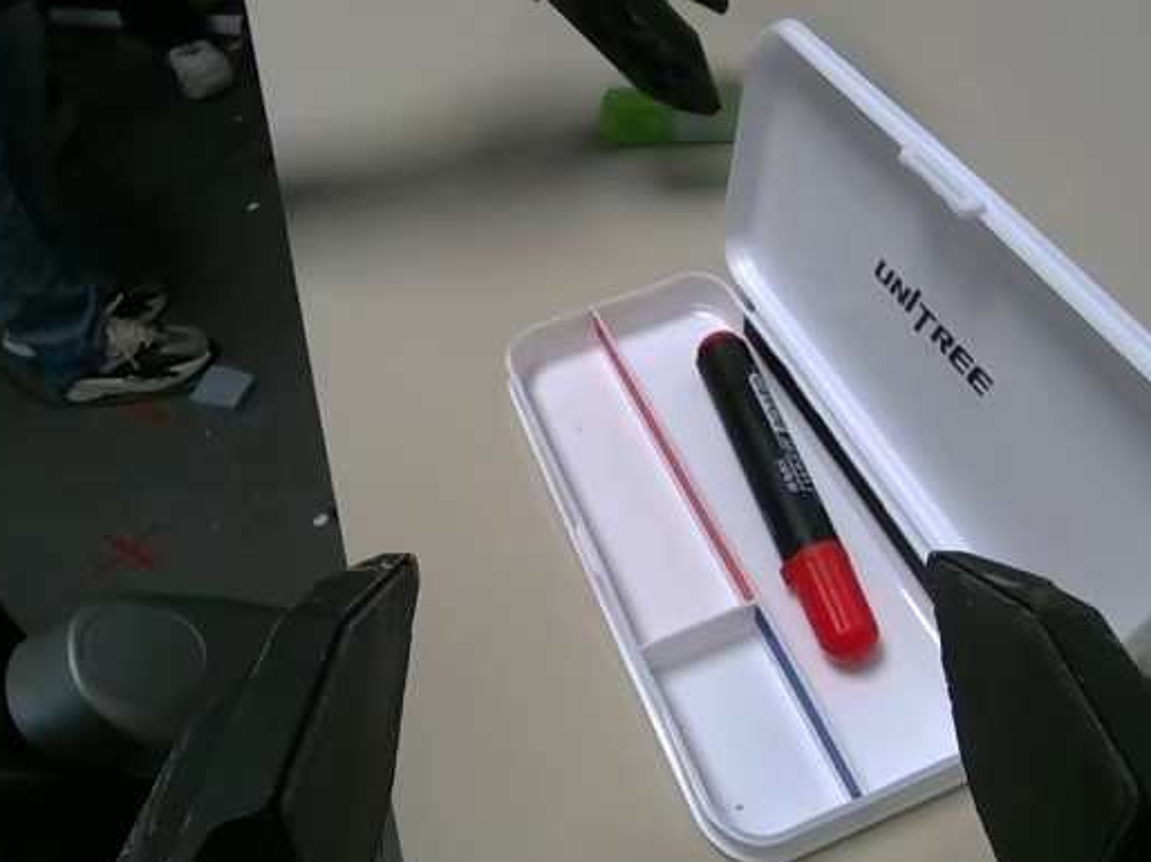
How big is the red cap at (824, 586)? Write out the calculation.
Actual span: about 3.4 cm
Edge pixels: (805, 547), (861, 659)
Apparent span = sqrt((861 - 805)^2 + (659 - 547)^2) = 125 px
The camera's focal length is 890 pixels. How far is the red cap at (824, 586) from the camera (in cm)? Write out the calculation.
Distance = focal length * actual span / apparent span = 890 * 3.4 / 125 = 24.2 cm
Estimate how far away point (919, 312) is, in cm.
23.4
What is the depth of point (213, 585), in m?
1.21
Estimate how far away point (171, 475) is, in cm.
134.1
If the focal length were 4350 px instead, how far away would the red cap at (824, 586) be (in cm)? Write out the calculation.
Distance = focal length * actual span / apparent span = 4350 * 3.4 / 125 = 118.3 cm
